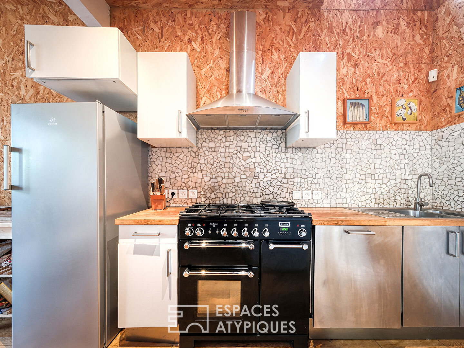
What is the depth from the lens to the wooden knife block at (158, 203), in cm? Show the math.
Opposite edges: (157, 194), (157, 209)
True span across the line of sight ≈ 15.0 cm
Span in pixels = 209 - 194 = 15 px
Focal length ≈ 210 px
Depth = focal length × true span / span in pixels = 210 × 15.0 / 15 = 210.0 cm
